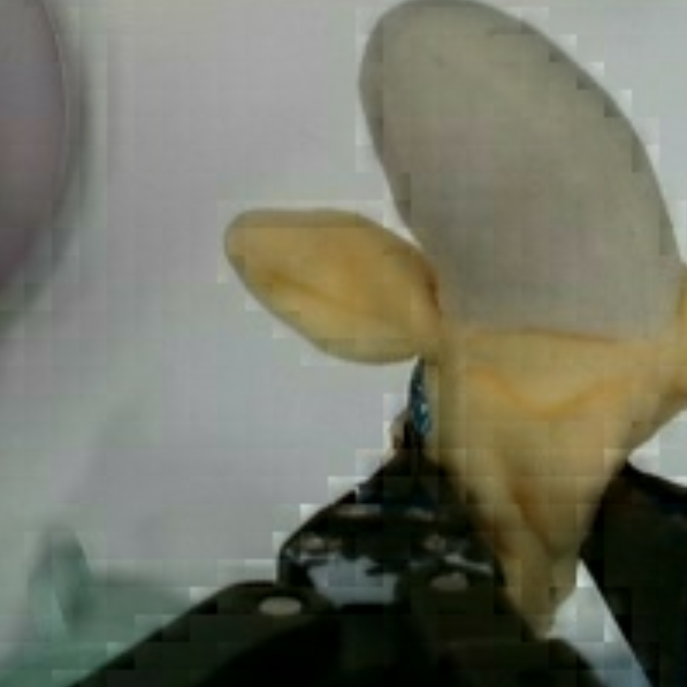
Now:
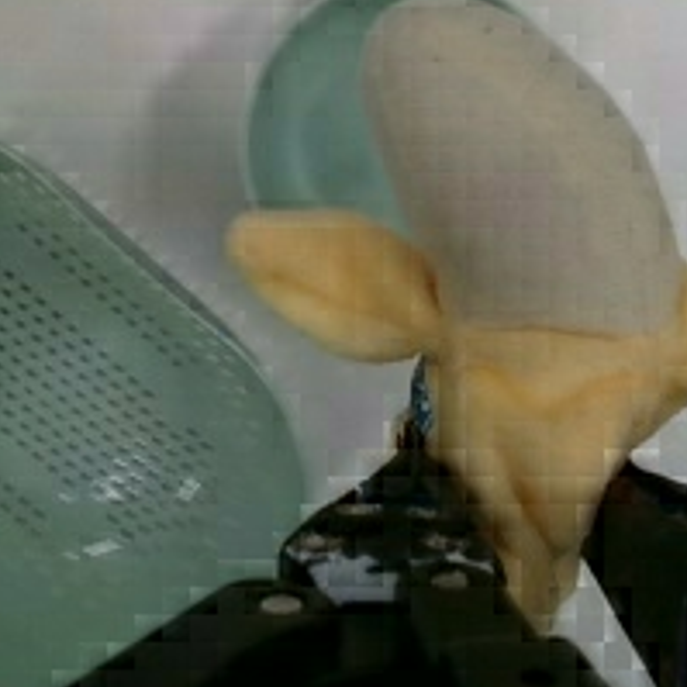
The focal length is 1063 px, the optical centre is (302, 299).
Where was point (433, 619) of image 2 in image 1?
on the gripper
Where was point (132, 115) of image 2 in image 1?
out of view
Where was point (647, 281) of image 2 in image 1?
moved
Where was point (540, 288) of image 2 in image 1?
moved
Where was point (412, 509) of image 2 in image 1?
on the gripper
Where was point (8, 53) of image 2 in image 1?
out of view
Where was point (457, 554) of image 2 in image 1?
on the gripper
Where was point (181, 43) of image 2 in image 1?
out of view
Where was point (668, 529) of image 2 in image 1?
on the gripper
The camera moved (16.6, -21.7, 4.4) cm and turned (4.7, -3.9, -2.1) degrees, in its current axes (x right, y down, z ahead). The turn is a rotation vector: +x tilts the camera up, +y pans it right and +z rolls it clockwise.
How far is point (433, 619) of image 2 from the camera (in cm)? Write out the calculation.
Same point in image 1: it moves with the camera, so can't triangulate
Depth ≈ 10.3 cm
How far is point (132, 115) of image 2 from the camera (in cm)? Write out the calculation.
Same point in image 1: out of view, so can't triangulate
Depth ≈ 43.1 cm
